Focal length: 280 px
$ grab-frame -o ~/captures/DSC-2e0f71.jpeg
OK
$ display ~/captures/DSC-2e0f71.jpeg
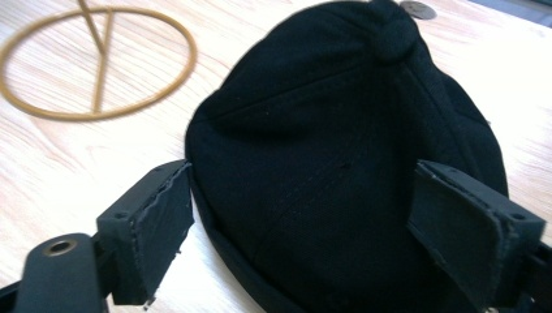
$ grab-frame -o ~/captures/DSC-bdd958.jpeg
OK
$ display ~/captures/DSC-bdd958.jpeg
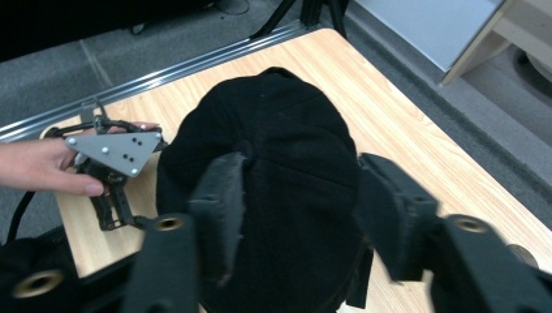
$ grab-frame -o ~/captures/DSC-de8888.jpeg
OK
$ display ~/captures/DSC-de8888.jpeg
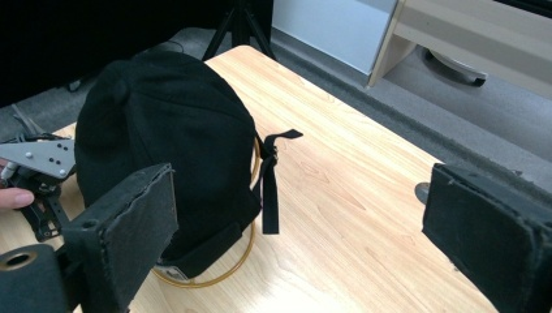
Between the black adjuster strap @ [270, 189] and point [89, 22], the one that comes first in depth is the black adjuster strap @ [270, 189].
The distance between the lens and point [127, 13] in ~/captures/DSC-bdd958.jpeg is 1321 mm.
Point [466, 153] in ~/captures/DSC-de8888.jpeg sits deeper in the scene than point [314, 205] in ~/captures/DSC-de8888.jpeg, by 907 mm.
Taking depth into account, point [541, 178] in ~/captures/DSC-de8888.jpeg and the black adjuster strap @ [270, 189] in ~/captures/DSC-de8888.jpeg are 1539 mm apart.
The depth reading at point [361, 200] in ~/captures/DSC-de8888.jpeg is 452 mm.
